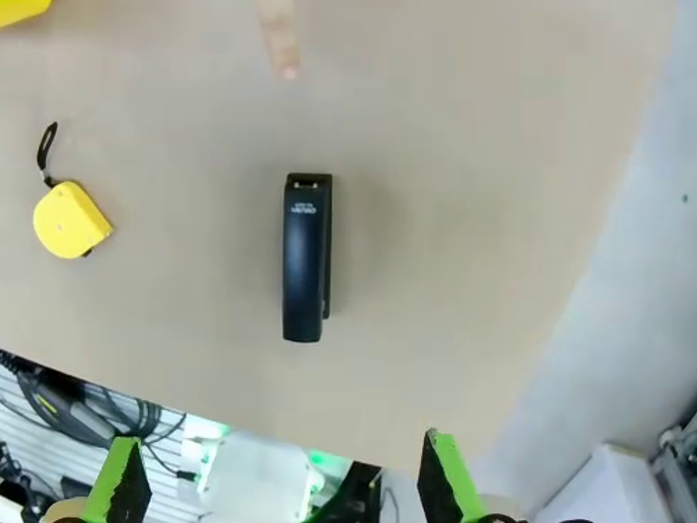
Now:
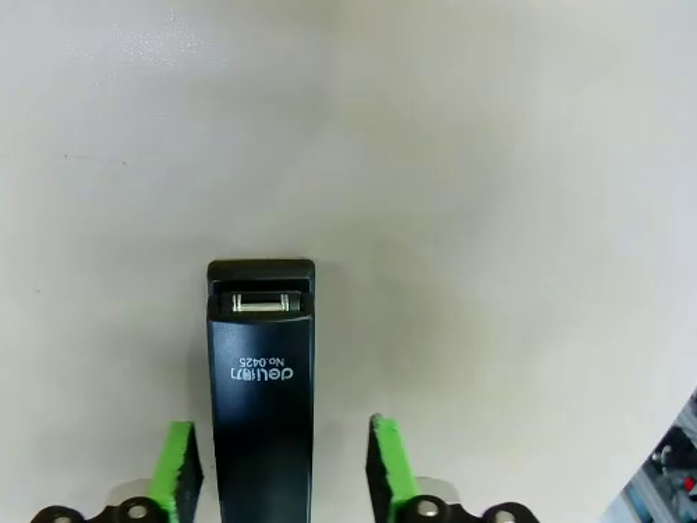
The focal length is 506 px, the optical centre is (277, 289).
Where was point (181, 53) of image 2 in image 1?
[279, 88]
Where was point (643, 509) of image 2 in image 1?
[676, 509]
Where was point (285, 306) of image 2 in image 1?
[315, 186]
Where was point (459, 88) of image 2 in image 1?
[392, 103]
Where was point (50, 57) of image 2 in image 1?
[226, 85]
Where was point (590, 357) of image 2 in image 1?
[484, 241]
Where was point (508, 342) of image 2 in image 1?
[430, 224]
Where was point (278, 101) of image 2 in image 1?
[317, 108]
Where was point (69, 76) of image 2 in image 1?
[233, 93]
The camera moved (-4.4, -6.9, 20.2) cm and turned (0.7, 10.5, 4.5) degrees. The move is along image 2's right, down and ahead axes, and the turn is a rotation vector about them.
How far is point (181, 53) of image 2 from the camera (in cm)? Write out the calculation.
Same point in image 1: (279, 88)
Lens distortion: too large to triangulate
Depth by eye: about 12.5 cm
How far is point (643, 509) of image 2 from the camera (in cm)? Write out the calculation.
Same point in image 1: (676, 509)
Lens distortion: too large to triangulate
Depth by eye: about 140.7 cm
